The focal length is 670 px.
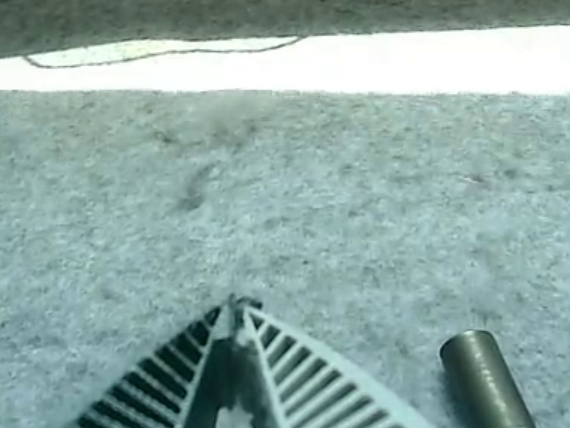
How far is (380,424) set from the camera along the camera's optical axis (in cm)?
9.2

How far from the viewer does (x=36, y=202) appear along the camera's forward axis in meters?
0.292

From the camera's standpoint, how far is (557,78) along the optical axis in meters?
0.320

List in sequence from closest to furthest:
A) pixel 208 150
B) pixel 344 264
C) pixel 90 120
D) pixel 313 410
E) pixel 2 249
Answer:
pixel 313 410 → pixel 344 264 → pixel 2 249 → pixel 208 150 → pixel 90 120

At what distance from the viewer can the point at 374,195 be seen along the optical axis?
0.277 m

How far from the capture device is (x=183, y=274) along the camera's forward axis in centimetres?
25.7

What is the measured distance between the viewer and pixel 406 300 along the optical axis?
240 mm

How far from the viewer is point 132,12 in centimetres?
39.8

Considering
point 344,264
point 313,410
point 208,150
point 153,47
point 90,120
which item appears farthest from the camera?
point 153,47

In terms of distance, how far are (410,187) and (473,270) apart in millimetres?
47

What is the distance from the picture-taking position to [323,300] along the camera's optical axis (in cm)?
24.3

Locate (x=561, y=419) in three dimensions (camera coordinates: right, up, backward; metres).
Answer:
(0.083, -0.062, -0.206)

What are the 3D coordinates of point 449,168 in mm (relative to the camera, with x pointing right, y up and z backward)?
(69, 19, -284)

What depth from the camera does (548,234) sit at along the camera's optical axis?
255 mm

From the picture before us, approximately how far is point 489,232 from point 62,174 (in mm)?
186

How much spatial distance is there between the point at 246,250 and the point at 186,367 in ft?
0.498

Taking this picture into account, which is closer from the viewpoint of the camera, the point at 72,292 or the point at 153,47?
the point at 72,292

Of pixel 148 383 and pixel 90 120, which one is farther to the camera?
pixel 90 120

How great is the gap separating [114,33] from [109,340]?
0.209 m

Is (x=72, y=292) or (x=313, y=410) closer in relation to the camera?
(x=313, y=410)

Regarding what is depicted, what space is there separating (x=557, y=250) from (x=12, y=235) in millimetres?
215

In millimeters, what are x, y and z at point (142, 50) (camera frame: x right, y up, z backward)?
(-78, 90, -369)

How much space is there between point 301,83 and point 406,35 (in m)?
0.067
